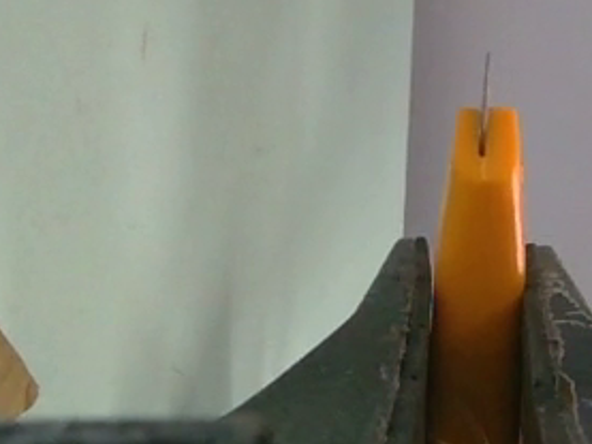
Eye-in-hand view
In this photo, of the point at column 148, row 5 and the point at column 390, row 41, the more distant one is the point at column 390, row 41.
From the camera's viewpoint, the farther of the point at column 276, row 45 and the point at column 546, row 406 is the point at column 276, row 45.
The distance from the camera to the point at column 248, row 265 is 62.3 cm.
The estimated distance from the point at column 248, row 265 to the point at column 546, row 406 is 54.2 cm.
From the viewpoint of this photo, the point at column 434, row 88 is 82.2 cm away.
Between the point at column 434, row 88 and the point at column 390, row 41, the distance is 9.1 cm.
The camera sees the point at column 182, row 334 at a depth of 57.7 cm.
